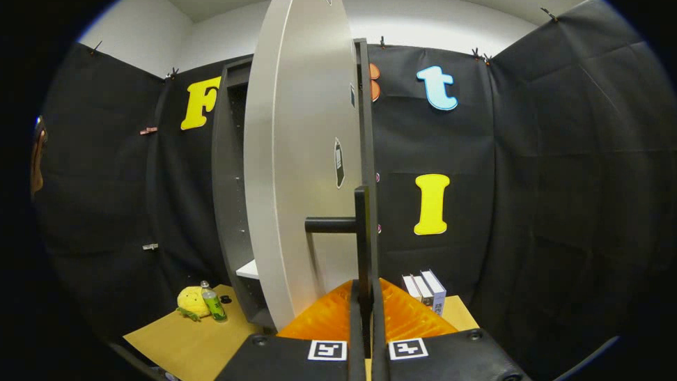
the shoe cabinet near 228,203 to the surface at 181,267 straight line: 33 in
estimated depth of the pale shelf near 248,269: 21 in
the shoe cabinet near 228,203 distance from lens: 21 in
the small green bottle near 214,304 depth (from camera): 24 in
more remote of the surface at 181,267 and the surface at 526,308: the surface at 181,267
the small green bottle near 214,304 / the pale shelf near 248,269 distance: 12 in
the surface at 366,26 z-depth: 35 in
the surface at 235,246 camera depth: 21 in
